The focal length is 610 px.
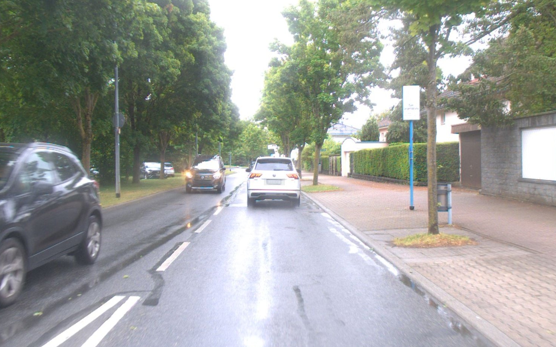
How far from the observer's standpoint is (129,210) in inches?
720

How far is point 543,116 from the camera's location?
53.7 ft

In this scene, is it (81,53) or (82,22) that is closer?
(82,22)

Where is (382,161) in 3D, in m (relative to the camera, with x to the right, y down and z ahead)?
(6.68, -0.73, 38.64)

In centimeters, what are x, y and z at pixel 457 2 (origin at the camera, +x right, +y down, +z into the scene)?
(315, -286, 1052)

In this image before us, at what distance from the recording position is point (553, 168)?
1604 cm

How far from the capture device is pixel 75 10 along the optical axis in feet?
60.6

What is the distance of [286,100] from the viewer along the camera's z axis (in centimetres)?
4869

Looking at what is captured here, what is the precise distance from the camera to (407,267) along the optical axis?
342 inches

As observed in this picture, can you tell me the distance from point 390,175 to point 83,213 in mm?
30116

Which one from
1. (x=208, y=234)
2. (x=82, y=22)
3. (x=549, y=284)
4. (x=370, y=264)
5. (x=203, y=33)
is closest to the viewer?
(x=549, y=284)

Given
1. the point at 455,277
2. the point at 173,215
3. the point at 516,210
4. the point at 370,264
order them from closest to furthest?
the point at 455,277 → the point at 370,264 → the point at 516,210 → the point at 173,215

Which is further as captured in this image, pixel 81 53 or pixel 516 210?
pixel 81 53

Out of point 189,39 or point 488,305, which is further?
point 189,39

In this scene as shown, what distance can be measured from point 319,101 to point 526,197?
17.2 meters

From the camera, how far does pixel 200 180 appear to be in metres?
29.3

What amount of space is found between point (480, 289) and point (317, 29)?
28356mm

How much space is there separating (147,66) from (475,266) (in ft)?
82.7

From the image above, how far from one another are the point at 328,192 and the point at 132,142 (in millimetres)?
12123

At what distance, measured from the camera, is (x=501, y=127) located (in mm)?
19332

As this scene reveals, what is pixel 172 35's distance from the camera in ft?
97.6

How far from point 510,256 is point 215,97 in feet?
95.6

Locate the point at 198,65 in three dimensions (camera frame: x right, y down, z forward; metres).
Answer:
(-4.44, -5.79, 33.92)
